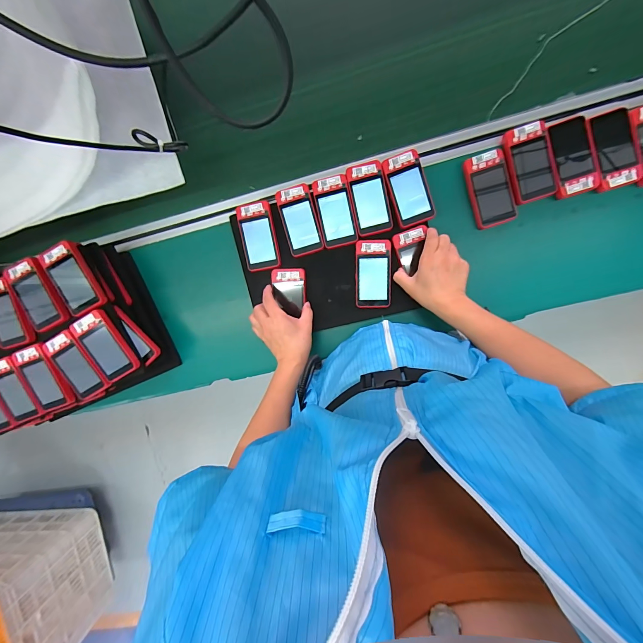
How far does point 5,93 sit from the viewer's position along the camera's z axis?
467 mm

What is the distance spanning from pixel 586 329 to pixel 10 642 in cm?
243.7

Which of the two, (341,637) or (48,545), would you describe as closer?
(341,637)

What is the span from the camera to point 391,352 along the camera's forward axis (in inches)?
15.56

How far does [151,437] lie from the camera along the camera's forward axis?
1521 millimetres

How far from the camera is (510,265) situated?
0.581 m

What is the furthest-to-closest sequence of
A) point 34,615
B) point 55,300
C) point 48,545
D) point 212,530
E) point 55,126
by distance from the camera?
point 48,545, point 34,615, point 55,300, point 55,126, point 212,530

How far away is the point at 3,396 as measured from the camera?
0.585m

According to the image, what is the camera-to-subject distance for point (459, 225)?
59.6 centimetres

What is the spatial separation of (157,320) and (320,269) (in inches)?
13.71

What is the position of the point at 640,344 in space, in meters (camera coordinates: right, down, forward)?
(1.268, 0.093, 1.261)

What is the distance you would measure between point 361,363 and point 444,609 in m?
0.254

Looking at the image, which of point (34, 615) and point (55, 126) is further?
point (34, 615)

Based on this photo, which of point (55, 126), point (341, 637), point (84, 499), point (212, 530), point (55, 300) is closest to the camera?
point (341, 637)

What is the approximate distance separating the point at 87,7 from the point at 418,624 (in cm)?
79.1

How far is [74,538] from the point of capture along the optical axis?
128.4cm

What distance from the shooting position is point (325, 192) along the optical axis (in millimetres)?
557

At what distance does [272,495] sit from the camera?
0.781ft

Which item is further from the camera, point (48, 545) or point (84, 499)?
point (84, 499)

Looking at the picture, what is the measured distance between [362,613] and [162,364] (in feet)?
1.917

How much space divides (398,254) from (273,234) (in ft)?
0.749

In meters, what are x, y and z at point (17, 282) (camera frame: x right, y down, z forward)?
(-0.531, -0.068, 0.554)

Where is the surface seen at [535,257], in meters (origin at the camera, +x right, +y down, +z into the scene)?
(0.387, -0.116, 0.574)
